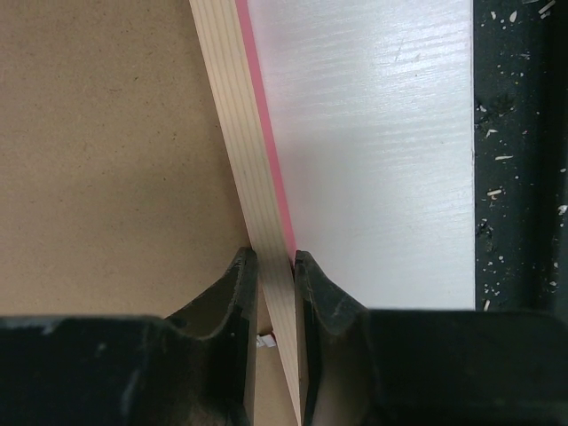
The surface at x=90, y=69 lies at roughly 12.8 cm from the camera.
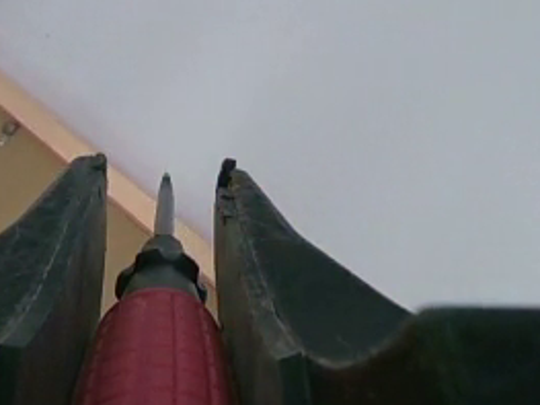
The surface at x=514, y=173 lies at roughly 45.8 cm from the camera.
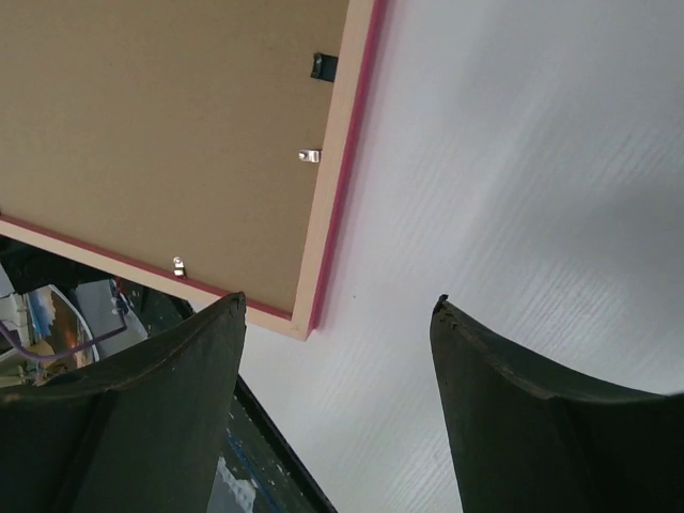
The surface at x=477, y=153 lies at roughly 20.9 cm from the camera.
